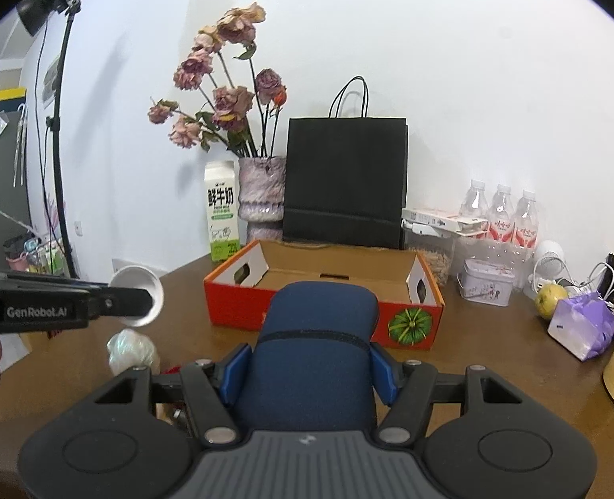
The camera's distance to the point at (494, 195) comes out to 0.545 m.
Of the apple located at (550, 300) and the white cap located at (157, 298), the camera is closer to the white cap.
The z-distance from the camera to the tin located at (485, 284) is 0.478 m.
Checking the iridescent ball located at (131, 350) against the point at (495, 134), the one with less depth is the iridescent ball located at (131, 350).
